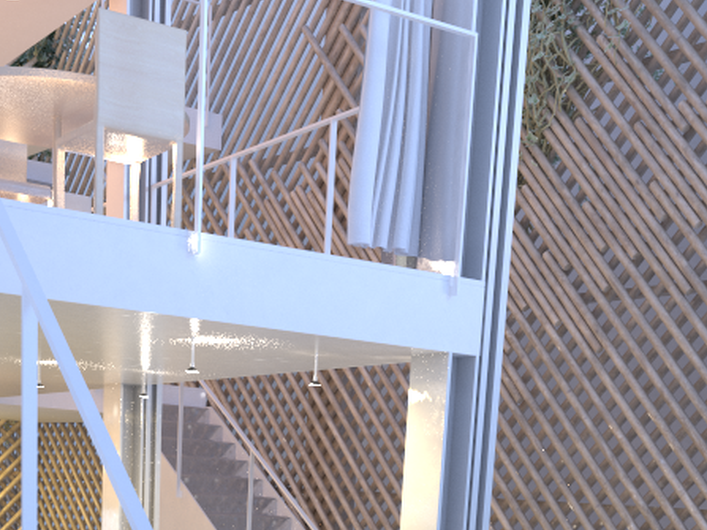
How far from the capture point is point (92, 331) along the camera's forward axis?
3154 mm

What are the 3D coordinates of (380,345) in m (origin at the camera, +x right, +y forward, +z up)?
(0.06, 3.11, -0.18)

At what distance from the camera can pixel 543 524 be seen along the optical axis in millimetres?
5185

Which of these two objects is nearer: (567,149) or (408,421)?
(408,421)

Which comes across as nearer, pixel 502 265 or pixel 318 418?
pixel 502 265

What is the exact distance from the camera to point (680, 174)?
5025mm

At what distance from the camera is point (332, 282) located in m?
3.00

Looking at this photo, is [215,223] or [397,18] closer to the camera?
[397,18]

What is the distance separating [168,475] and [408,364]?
4.25ft

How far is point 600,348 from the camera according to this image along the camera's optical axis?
5151 millimetres

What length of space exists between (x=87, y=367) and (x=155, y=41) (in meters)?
1.42

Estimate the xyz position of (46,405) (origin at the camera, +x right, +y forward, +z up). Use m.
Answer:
(-1.51, 6.64, -0.65)

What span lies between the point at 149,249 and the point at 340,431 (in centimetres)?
373

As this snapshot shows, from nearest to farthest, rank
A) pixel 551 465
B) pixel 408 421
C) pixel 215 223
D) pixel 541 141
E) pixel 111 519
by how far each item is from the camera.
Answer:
pixel 408 421 < pixel 111 519 < pixel 551 465 < pixel 541 141 < pixel 215 223

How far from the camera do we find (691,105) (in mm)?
5119

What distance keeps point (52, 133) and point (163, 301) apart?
92 centimetres

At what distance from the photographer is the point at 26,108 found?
3.34 metres

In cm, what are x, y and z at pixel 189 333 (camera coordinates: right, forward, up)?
(-37, 308, -15)

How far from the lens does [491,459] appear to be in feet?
10.5

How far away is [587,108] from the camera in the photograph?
17.7 feet

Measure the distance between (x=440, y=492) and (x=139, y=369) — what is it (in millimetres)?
1325

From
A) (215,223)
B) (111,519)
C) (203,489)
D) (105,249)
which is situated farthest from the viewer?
(215,223)

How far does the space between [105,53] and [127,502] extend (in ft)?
5.75
